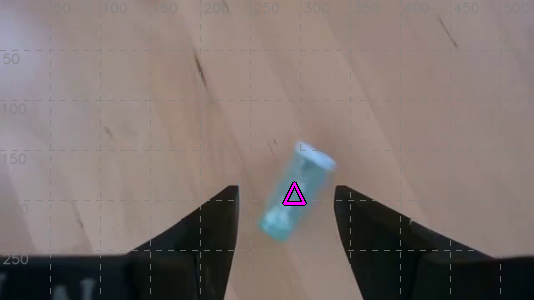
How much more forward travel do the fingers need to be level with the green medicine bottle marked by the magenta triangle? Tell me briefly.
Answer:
7.2 centimeters ahead.
